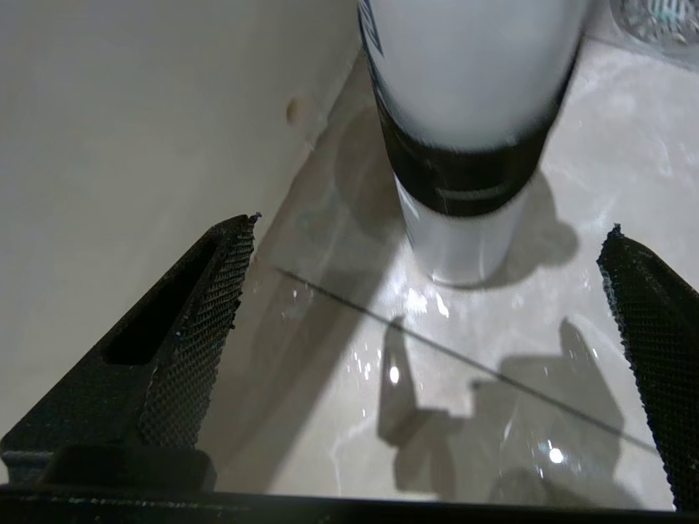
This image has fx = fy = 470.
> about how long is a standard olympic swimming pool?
an olympic swimming pool is 50 metres long.
> Which is farther from the spot the photo was taken from, the surface at <590, 132> or the surface at <638, 434>? Answer in JSON.
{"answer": "surface at <590, 132>"}
> Give me the depth of the surface at <302, 429>. Answer in centimetres. Answer in JSON.
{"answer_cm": 29.8}
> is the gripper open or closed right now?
it's open
> What depth does the camera see the glossy marble floor at <628, 183> at, in centimetres? Answer in JSON.
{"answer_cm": 29.4}
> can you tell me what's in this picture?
a white or silvery bottle-like container with a black band stands on a shiny tiled surface next to a pale wall, with two black textured gripper fingers on either side.
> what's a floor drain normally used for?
it lets water on the floor run off into the plumbing.
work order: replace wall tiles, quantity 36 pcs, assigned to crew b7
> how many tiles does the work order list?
36 pcs
